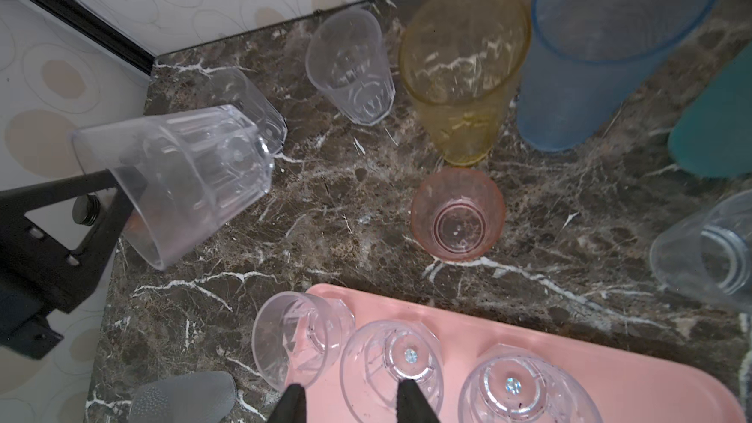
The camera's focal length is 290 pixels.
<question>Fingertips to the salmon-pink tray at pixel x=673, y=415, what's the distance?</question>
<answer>29.4 cm</answer>
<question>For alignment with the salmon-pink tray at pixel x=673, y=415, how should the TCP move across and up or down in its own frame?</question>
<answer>25.2 cm right; 13.2 cm down</answer>
